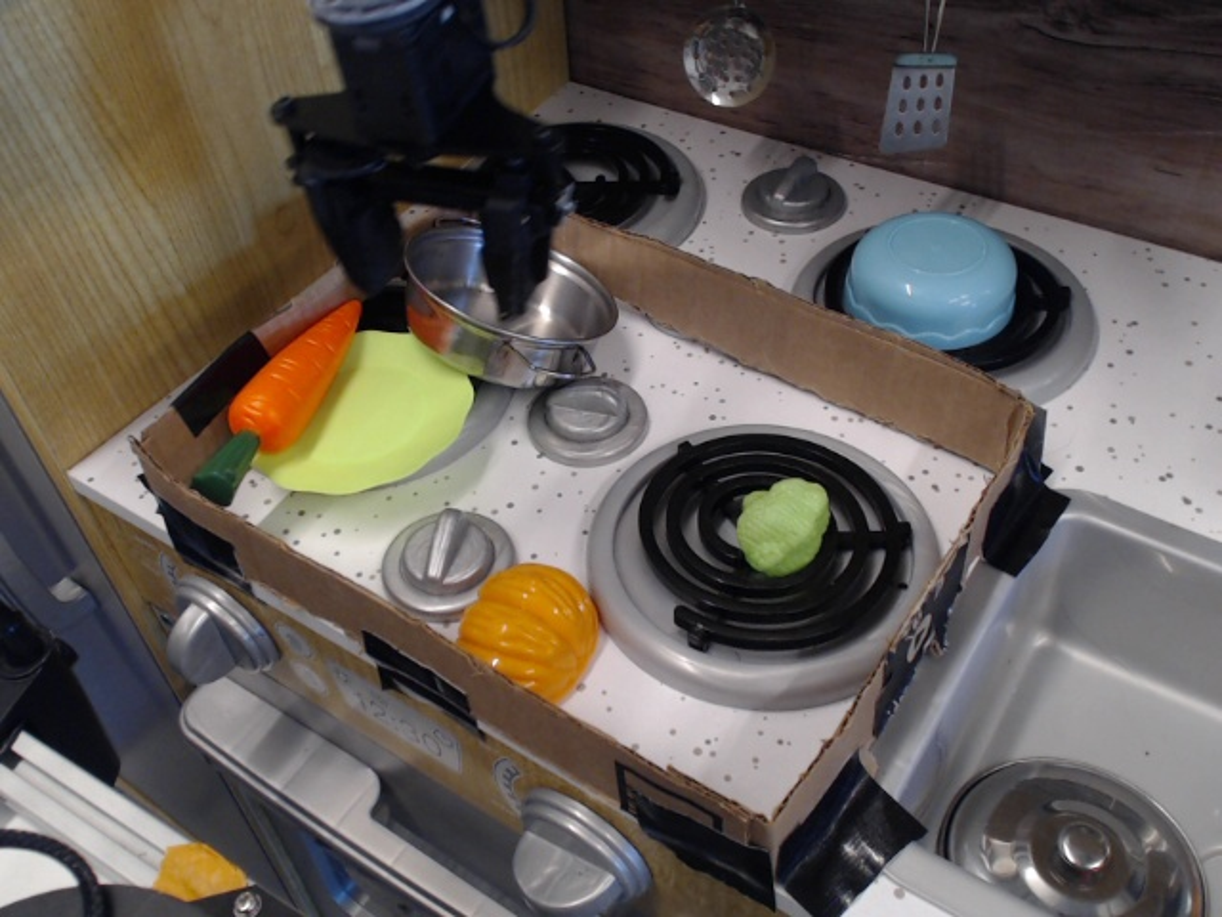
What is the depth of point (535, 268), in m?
0.40
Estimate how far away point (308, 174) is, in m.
0.38
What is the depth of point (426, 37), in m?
0.34
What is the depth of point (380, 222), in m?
0.41
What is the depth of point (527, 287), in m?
0.39
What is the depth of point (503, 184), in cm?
36.2
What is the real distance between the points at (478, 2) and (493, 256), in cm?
7.8
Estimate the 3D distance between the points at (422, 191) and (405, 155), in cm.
2.2
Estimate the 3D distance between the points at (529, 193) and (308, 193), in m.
0.08
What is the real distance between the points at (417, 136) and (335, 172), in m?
0.04
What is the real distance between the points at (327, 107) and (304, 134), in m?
0.01
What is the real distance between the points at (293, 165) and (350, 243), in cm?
3.2
